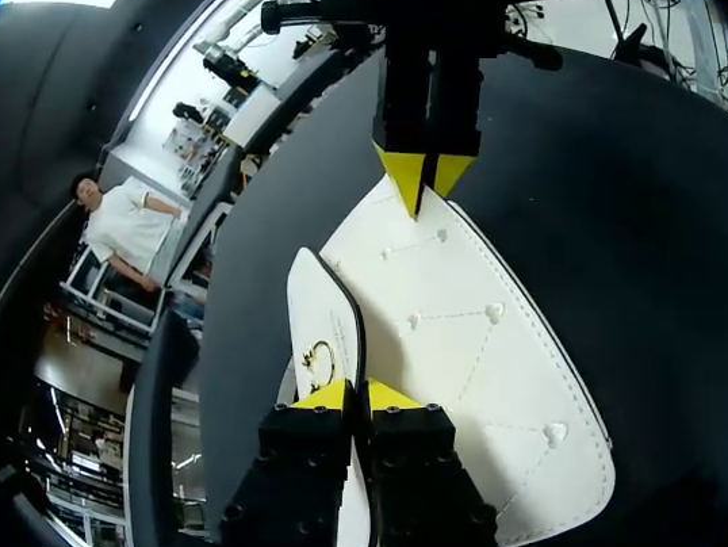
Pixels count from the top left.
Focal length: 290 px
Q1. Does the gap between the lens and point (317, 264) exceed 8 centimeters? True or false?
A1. true

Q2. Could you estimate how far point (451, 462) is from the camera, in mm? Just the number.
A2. 64

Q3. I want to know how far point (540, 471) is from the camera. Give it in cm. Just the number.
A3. 6.7

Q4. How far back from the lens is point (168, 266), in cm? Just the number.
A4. 178.0

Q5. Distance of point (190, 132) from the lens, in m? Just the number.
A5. 4.201

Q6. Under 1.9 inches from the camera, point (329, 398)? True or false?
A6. false

